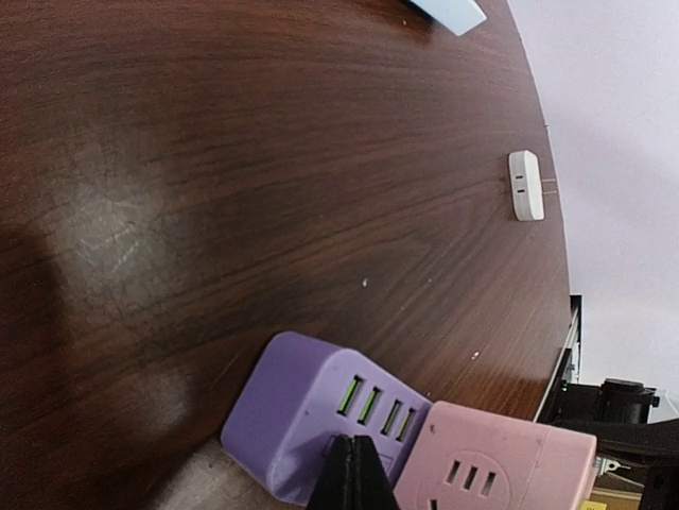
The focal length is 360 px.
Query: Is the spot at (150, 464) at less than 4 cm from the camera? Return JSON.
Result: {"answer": false}
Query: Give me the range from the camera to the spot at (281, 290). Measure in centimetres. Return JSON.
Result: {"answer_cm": 12.2}
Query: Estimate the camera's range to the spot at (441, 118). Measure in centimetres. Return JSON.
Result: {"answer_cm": 20.7}
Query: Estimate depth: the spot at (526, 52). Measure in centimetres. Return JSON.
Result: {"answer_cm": 41.7}
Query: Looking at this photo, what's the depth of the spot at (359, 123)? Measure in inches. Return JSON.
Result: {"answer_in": 6.0}
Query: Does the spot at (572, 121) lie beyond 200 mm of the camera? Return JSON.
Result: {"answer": true}
